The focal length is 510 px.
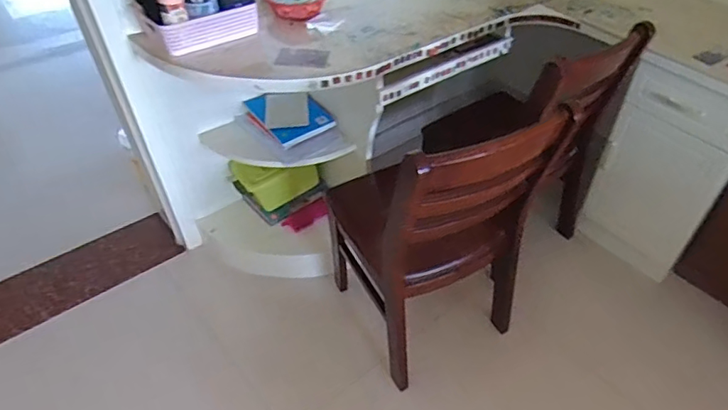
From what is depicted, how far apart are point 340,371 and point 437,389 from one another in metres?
0.31

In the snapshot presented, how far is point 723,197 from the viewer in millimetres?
1469

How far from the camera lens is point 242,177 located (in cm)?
170.3

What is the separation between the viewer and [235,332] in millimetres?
1734

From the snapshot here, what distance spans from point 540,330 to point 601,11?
1.01m

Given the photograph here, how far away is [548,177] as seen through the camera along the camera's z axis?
1805 millimetres

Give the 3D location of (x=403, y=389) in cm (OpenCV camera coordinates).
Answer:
(12.1, 54.3, 148.4)

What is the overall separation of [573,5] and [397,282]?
997mm

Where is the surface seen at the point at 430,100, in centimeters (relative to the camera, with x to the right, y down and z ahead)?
(30.7, -47.1, 228.0)

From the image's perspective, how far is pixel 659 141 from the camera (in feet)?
4.75

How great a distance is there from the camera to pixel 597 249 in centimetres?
183.0

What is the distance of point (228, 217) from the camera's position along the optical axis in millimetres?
1789

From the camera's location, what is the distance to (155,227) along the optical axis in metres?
1.91

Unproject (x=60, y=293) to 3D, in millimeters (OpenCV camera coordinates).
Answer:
(-979, 293, 1800)

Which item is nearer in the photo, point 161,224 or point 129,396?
point 129,396

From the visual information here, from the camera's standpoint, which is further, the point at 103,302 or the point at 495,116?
the point at 103,302

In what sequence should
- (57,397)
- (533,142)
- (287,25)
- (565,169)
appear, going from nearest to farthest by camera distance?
(533,142) < (287,25) < (57,397) < (565,169)

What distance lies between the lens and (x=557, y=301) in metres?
1.96

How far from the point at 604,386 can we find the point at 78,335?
5.488ft

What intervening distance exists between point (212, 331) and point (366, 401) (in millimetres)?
577

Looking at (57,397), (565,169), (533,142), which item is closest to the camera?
(533,142)

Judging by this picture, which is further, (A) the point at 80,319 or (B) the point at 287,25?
(A) the point at 80,319

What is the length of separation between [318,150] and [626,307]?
1286 mm
